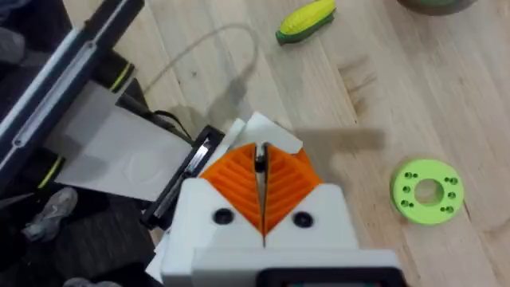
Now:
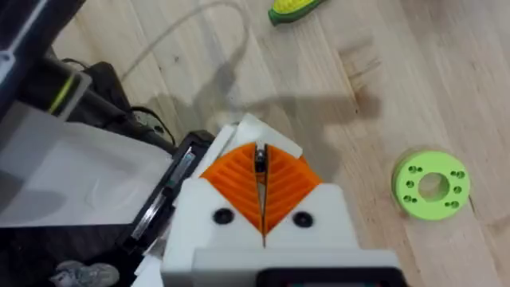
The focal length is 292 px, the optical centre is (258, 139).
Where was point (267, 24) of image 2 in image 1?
[274, 44]
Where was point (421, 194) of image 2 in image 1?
[418, 200]
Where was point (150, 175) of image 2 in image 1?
[172, 159]
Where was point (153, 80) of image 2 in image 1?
[172, 93]
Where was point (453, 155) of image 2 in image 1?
[447, 163]
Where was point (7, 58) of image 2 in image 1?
[90, 46]
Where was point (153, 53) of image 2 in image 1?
[173, 69]
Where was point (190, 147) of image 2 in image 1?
[207, 138]
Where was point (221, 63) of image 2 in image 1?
[234, 78]
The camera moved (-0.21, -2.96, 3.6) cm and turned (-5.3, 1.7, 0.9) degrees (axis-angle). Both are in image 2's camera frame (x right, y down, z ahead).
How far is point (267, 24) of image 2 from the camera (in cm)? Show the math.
In image 1: (274, 44)
Lens distortion: small
Corrected for the turn = (274, 44) rotated by (5.3, -1.7, -0.9) degrees = (264, 13)
Disparity in y = 13 − 24 = -11 px
Pixels from centre = 13 − 139 = -126 px
Depth = (focal length × move down − pixels from centre × move ahead) ÷ disparity = (292 × (-2.96) − (-126) × 3.6) ÷ (-11) = (-864.32 − (-453.6)) ÷ (-11) = -410.72 ÷ (-11) = 37.3 cm
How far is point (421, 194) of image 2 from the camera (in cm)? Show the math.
In image 1: (418, 200)
Lens distortion: small
Corrected for the turn = (418, 200) rotated by (5.3, -1.7, -0.9) degrees = (405, 169)
Disparity in y = 169 − 194 = -25 px
Pixels from centre = 169 − 139 = 30 px
Depth = (focal length × move down − pixels from centre × move ahead) ÷ disparity = (292 × (-2.96) − 30 × 3.6) ÷ (-25) = (-864.32 − 108) ÷ (-25) = -972.32 ÷ (-25) = 38.9 cm
